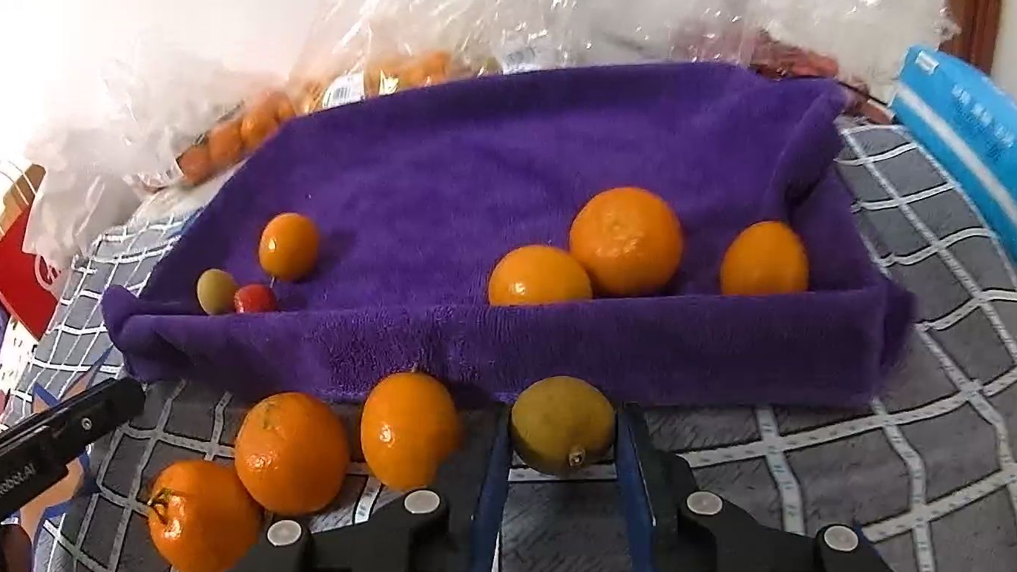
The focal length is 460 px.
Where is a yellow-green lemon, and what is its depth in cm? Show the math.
Location: (564, 425)
Opposite edges: (512, 430), (615, 417)
Apparent span = √((615 − 512)² + (430 − 417)²) = 104 px
True span ≈ 2.5 cm
Depth = focal length × true span / apparent span = 460 × 2.5 / 104 = 11.1 cm
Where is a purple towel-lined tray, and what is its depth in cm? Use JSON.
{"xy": [481, 168], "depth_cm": 24.8}
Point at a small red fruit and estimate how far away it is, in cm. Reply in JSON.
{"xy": [256, 299], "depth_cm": 16.9}
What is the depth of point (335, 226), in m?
0.229
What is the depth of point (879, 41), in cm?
28.1
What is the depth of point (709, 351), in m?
0.124
